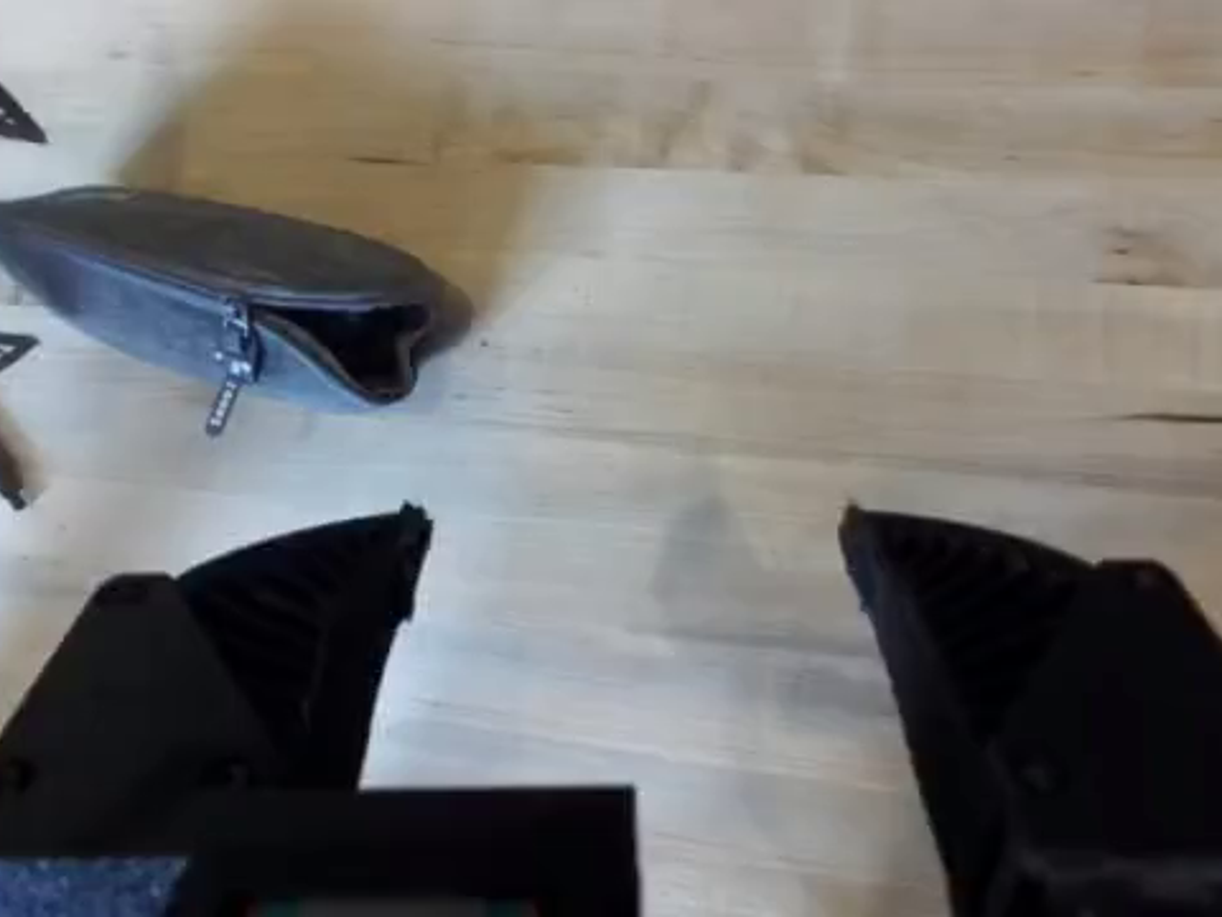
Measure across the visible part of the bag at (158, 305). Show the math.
True size ~ 20.1 cm
Edges: (12, 273), (417, 363)
Size in pixels = sqrt((417 - 12)**2 + (363 - 273)**2) = 415 px
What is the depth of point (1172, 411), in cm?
41.0
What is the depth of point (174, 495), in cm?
50.1
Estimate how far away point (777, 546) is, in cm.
43.9
